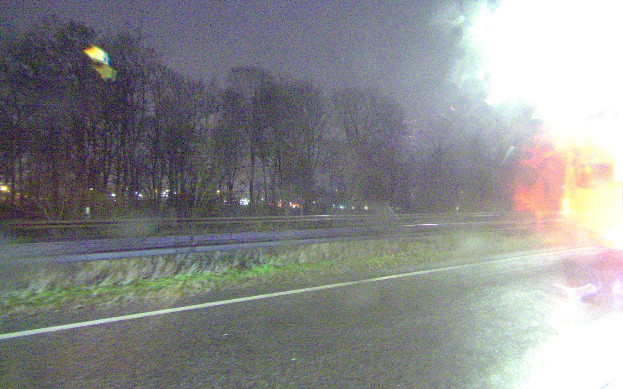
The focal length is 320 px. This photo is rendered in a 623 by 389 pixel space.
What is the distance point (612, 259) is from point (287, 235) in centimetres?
778

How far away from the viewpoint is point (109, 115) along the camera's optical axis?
987 inches

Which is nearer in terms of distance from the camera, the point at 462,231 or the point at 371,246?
the point at 371,246

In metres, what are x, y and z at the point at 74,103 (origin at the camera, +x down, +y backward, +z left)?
(-6.14, -21.81, 16.37)

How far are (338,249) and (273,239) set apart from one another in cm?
166

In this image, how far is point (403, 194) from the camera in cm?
5380

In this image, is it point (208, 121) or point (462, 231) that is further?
point (208, 121)

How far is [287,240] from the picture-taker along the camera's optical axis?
6570mm

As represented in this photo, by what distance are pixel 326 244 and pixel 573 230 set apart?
6094 millimetres

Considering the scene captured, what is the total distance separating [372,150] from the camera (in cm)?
2319

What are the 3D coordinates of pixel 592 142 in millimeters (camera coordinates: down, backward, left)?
(-1240, -7573, -6608)

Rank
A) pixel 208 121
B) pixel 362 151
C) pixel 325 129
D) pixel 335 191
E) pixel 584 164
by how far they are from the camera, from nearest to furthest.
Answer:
1. pixel 584 164
2. pixel 208 121
3. pixel 362 151
4. pixel 325 129
5. pixel 335 191

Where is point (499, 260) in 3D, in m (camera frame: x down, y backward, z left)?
(1.43, -7.49, -4.36)

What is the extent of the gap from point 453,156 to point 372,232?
2131 inches

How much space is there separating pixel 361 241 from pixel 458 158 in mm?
53791

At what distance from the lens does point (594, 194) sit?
7.48m

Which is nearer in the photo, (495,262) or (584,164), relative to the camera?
(495,262)

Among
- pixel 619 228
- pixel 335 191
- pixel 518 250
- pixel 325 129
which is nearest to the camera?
pixel 619 228

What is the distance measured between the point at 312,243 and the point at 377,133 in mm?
16918

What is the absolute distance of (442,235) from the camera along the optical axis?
33.1 feet

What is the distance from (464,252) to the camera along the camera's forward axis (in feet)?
27.1

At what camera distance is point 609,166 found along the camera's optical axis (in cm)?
726

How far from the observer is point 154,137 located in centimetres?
3937
